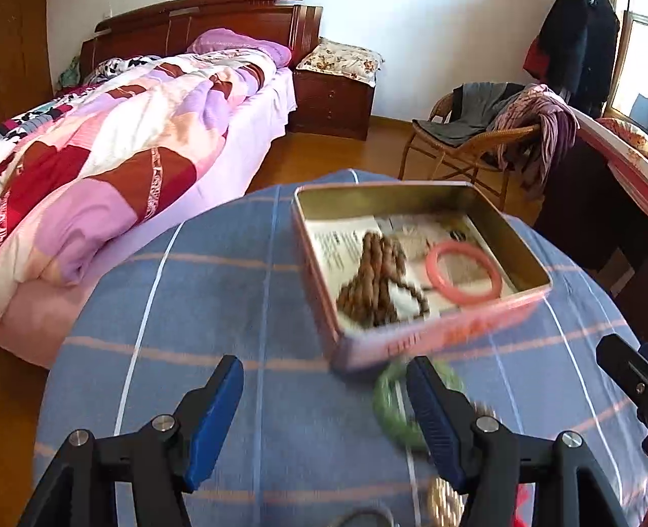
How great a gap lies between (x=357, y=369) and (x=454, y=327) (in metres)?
0.072

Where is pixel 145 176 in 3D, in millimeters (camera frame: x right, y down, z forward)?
(-321, -161, 483)

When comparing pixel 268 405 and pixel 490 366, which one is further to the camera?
pixel 490 366

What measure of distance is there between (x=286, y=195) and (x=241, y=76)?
1.084 m

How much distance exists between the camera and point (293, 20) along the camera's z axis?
5.300 feet

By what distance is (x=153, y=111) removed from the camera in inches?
25.40

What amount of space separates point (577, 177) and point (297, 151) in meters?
1.589

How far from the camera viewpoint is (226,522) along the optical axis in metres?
0.120

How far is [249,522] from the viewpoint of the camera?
4.81 inches

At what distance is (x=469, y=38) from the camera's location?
1694mm

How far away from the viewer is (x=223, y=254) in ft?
0.844

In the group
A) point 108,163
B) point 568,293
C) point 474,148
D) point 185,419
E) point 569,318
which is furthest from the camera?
point 474,148

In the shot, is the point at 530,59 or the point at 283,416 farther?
the point at 530,59

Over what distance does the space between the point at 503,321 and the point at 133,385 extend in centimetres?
28.2

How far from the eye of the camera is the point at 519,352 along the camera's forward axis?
0.218 metres

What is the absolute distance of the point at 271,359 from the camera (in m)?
0.201

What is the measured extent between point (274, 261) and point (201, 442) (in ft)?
0.663

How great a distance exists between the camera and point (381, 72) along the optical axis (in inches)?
78.69

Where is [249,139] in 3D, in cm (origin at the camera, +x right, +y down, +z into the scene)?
(-27.8, -46.6, 107.9)

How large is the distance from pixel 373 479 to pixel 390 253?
169 mm

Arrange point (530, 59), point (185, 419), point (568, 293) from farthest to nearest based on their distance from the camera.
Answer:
point (530, 59) → point (568, 293) → point (185, 419)

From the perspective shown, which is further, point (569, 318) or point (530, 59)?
point (530, 59)

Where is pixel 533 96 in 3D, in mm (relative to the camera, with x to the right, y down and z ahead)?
(755, -621, 823)
